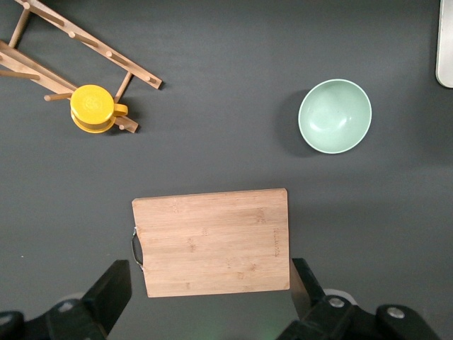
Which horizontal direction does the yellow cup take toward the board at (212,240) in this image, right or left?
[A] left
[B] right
[B] right
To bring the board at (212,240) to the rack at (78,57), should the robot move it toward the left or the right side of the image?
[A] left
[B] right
[A] left
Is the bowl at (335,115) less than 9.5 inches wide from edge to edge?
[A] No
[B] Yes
[B] Yes
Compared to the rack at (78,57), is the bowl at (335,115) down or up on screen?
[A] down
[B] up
[A] down
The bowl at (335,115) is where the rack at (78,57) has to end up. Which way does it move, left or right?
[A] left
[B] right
[B] right
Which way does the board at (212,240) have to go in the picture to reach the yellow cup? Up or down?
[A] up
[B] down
[A] up
